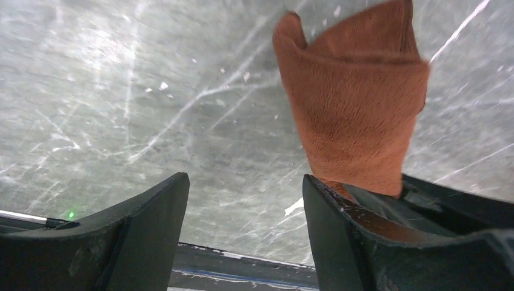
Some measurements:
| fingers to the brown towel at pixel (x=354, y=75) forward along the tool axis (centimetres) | 5.1 |
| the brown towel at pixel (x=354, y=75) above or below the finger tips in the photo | above |
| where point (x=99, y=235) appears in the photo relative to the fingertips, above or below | below |
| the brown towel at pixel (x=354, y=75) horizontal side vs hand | right |
